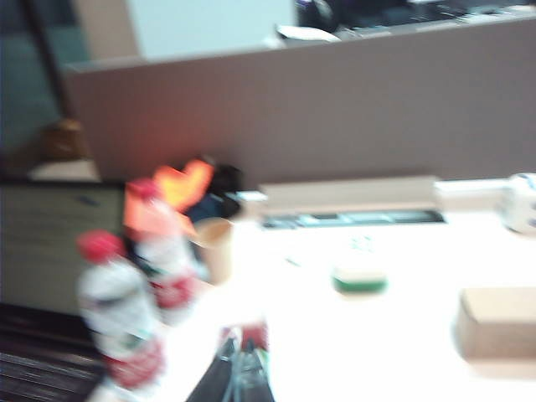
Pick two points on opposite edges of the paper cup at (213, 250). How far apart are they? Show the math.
Real span ≈ 5.2 cm
Opposite edges: (197, 250), (230, 251)
Apparent span = √((230 − 197)² + (251 − 250)²) = 33 px
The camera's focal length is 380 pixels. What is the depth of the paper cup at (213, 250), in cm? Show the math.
Distance from the camera = focal length × real span ÷ apparent span = 380 × 5.2 ÷ 33 = 59.9 cm
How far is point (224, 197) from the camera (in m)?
0.834
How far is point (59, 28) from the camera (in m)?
2.284
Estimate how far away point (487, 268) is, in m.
0.605
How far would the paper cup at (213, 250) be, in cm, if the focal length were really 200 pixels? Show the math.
Distance from the camera = focal length × real span ÷ apparent span = 200 × 5.2 ÷ 33 = 31.5 cm
